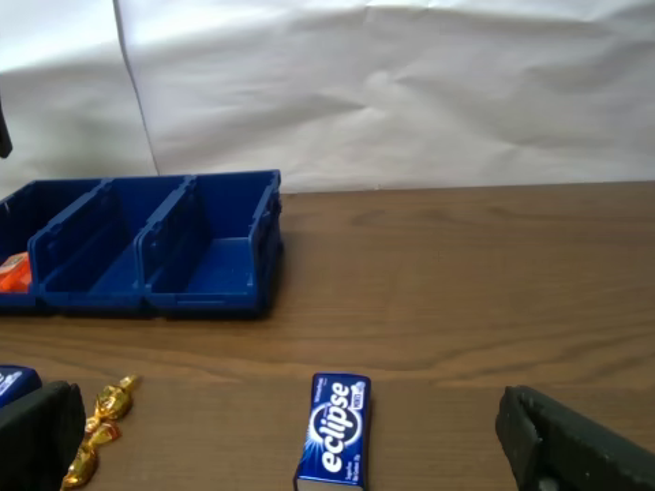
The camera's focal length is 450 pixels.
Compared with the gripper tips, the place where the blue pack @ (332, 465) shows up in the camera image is lower.
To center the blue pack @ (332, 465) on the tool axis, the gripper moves 2 cm to the right and 14 cm down.
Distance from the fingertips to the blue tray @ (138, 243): 30 cm.
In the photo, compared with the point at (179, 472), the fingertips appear higher.
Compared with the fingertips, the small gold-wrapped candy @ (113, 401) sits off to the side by 13 cm to the left.
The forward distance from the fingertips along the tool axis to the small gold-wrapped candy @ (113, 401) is 15 cm.
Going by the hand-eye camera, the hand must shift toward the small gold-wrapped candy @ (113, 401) down.
